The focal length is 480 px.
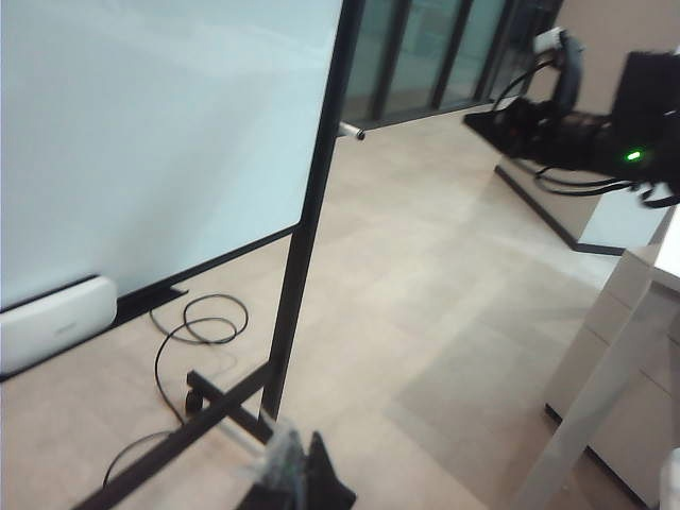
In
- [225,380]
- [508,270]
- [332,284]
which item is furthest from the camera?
[508,270]

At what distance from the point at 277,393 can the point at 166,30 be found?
82.1cm

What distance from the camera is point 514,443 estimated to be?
142.2 cm

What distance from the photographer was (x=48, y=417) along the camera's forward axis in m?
1.20

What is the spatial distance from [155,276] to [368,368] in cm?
105.6

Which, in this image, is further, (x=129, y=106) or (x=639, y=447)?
(x=639, y=447)

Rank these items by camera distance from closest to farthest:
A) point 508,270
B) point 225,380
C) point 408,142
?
point 225,380 → point 508,270 → point 408,142

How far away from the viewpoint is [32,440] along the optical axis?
1.14 metres

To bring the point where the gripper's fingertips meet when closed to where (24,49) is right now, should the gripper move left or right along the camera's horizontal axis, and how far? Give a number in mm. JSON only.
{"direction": "left", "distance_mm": 251}

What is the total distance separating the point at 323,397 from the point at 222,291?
59.2 centimetres

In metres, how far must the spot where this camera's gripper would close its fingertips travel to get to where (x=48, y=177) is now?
0.46

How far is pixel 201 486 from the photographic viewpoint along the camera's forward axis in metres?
1.13

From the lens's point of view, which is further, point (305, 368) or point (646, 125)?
point (305, 368)

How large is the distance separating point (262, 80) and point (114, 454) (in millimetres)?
985

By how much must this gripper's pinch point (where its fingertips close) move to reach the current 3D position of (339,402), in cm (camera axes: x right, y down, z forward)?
(-2.0, 39.4, 133.2)

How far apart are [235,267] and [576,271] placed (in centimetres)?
171.1

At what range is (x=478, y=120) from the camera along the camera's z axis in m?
0.54

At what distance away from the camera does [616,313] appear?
1294 mm

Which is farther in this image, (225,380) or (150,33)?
(225,380)

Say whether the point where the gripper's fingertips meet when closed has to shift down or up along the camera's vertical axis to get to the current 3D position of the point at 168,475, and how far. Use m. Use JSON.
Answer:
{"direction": "down", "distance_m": 0.476}

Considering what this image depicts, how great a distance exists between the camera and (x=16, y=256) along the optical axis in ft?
1.50

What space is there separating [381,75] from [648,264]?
9.799 ft

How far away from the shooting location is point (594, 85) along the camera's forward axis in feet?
9.07

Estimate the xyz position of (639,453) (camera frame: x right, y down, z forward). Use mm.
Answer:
(768, 522, 1281)

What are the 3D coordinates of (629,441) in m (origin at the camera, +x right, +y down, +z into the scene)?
(0.753, 0.498, 1.300)

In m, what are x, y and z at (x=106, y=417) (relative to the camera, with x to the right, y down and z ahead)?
(-0.618, 0.410, 1.237)

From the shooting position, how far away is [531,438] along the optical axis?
145.1 centimetres
